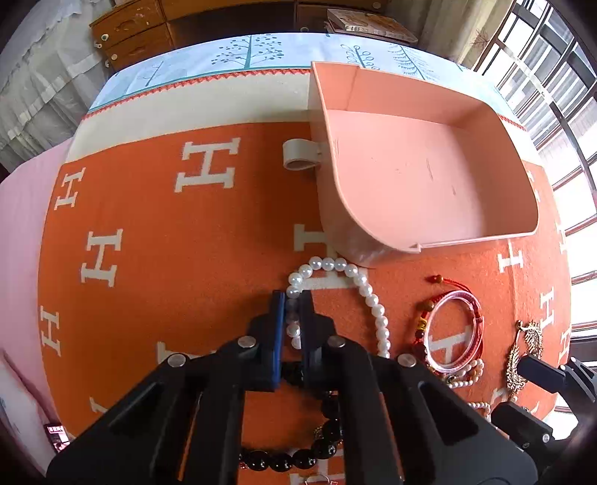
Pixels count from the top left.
| empty pink tray position in the image | 429,179 |
| nearer to lens (point 420,203 / point 231,82) | Point 420,203 |
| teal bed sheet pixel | Teal bed sheet not visible |
